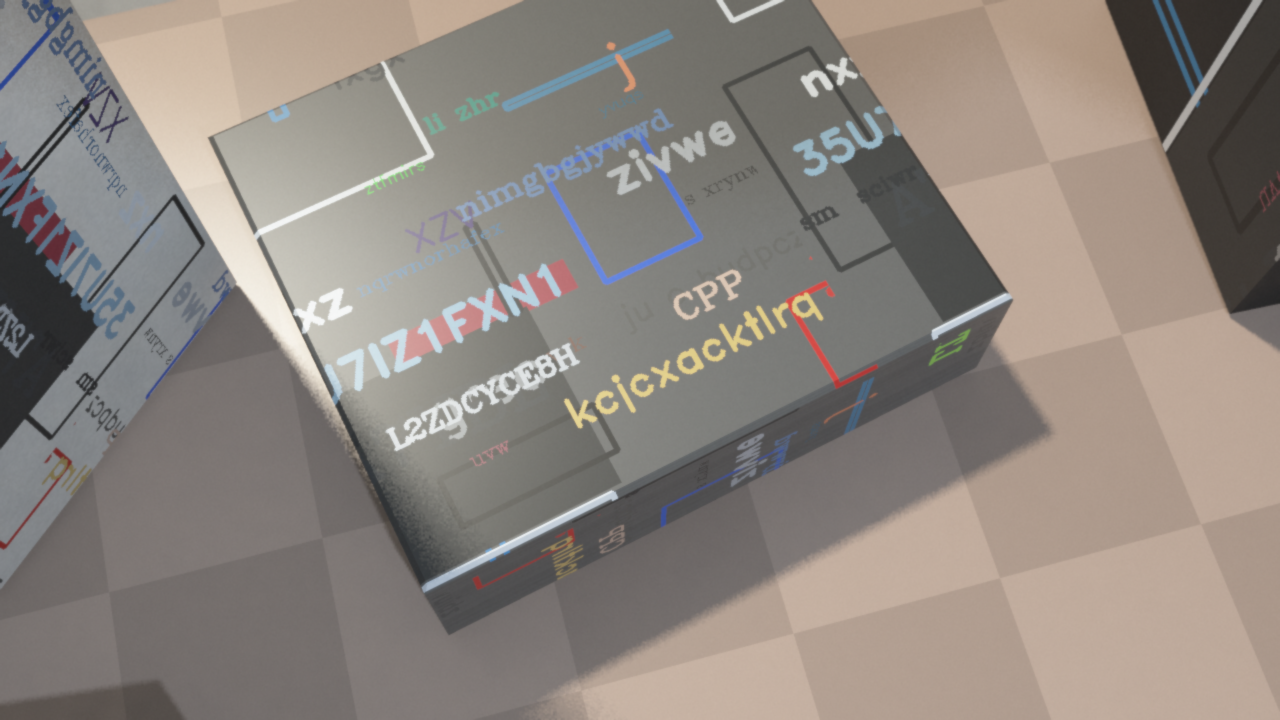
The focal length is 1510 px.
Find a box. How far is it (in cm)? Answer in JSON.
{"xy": [603, 272], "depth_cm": 19.9}
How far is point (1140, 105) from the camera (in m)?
0.237
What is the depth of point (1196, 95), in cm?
22.0
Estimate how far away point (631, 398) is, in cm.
19.2
